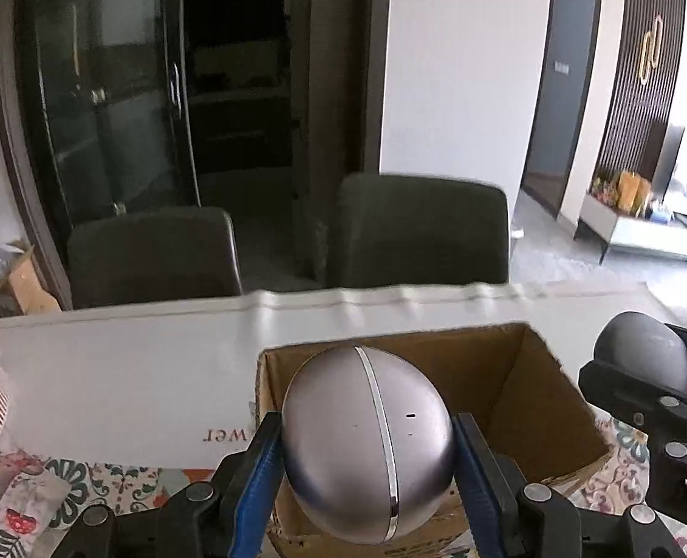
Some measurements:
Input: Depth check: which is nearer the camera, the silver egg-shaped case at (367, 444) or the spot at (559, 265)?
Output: The silver egg-shaped case at (367, 444)
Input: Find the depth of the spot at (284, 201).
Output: Around 2.71 m
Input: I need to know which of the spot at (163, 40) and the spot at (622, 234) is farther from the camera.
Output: The spot at (622, 234)
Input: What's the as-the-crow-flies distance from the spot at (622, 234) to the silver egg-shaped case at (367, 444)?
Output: Around 2.72 m
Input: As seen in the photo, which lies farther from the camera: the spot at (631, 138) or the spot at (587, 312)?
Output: The spot at (631, 138)
